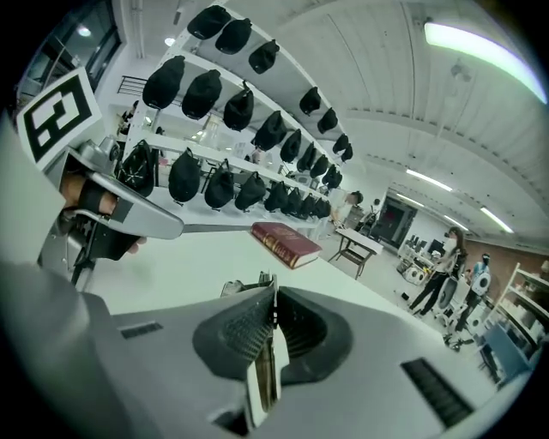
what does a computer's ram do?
holds data it's currently using
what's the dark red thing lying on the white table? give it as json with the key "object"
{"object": "book"}
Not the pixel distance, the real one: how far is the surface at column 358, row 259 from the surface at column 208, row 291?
About 2316 mm apart.
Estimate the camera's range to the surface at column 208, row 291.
Somewhere near 192 mm.
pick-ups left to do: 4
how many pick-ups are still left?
there are 4 pick-ups left to do.
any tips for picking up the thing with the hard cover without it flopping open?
grip it firmly across the spine and keep the covers pressed shut as you lift.
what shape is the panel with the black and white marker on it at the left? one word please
square
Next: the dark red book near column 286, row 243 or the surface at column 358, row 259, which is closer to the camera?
The dark red book near column 286, row 243 is closer.
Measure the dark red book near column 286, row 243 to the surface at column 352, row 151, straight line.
Looks like 1746 mm.
